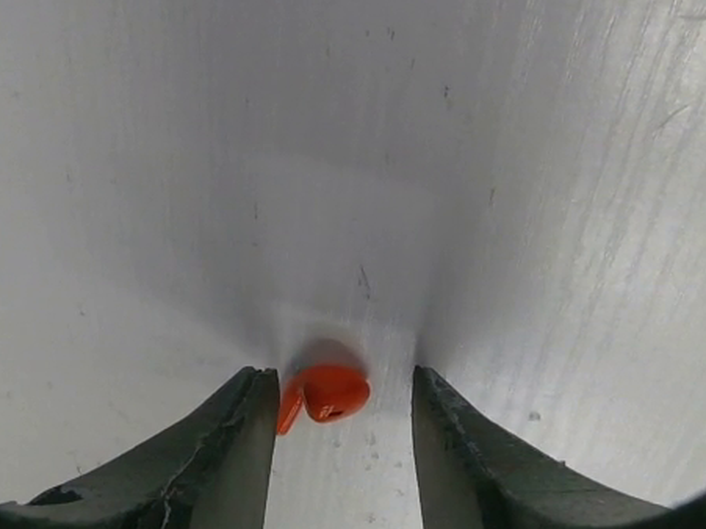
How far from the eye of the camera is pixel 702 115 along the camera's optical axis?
0.11 m

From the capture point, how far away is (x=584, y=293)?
0.424 feet

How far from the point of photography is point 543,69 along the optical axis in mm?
108

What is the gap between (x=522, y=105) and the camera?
11.2 cm

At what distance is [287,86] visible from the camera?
11.8cm

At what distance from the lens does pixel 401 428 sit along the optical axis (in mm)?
160

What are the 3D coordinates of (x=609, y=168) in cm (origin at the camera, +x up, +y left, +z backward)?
(1.8, -4.7, -11.5)

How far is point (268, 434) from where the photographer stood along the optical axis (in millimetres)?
135

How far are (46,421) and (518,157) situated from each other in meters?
0.16

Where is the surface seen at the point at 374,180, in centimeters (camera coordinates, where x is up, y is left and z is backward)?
(1.7, -0.4, -12.5)

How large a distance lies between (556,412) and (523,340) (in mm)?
24

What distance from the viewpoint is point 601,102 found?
0.358 ft

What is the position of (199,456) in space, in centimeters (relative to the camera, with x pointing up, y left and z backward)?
(-2.8, 2.2, -8.7)

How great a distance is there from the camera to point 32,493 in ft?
0.70

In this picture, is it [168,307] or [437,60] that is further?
[168,307]

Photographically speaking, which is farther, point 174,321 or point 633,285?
point 174,321

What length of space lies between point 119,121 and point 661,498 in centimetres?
16.0

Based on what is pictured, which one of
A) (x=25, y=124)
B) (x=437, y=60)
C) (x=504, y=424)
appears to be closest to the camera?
(x=437, y=60)

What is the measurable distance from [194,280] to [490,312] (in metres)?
0.07

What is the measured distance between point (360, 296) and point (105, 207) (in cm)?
6.2

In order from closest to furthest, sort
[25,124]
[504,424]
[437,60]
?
[437,60] < [25,124] < [504,424]

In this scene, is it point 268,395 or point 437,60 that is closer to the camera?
point 437,60

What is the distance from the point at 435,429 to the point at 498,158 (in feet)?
0.17
